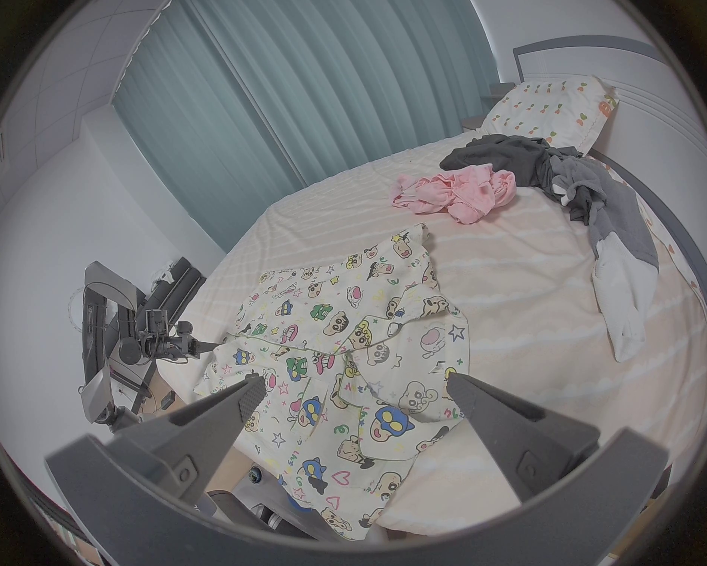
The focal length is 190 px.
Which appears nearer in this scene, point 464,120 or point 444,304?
point 444,304

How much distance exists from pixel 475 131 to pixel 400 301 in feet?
3.67

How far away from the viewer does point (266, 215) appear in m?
1.32

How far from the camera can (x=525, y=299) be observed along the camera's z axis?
0.23 metres

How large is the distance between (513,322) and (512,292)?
0.172ft

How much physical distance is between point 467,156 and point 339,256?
17.43 inches

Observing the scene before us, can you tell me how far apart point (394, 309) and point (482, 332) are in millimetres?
143

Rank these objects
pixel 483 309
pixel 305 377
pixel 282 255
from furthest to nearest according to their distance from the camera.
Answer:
pixel 282 255, pixel 305 377, pixel 483 309

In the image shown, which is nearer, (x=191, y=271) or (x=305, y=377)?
(x=305, y=377)

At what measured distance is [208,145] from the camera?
1.28 metres

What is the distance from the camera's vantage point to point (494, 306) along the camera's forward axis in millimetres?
251

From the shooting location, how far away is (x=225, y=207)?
1.80 m

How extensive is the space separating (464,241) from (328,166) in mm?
1427

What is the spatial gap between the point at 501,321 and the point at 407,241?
211mm

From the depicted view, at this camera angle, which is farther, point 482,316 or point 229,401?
point 482,316

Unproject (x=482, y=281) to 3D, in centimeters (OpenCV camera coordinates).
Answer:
(21.5, -0.2, 28.7)

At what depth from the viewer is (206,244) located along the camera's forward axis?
211.0 cm

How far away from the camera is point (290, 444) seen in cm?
24.0

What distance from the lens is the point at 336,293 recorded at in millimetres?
422

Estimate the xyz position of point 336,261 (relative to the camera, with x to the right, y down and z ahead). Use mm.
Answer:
(-46, -55, 508)

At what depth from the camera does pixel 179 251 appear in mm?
1815

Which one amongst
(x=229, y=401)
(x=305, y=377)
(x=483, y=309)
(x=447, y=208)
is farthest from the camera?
(x=447, y=208)

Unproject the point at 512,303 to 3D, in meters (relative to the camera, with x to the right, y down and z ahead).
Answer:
(0.235, 0.031, 0.237)
